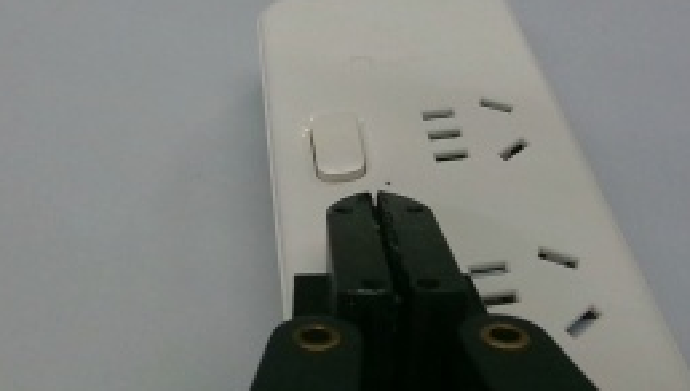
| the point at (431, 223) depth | 3.6 inches |
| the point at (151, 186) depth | 6.4 inches |
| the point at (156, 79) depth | 7.4 inches |
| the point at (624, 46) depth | 7.6 inches |
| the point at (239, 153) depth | 6.7 inches |
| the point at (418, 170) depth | 5.1 inches |
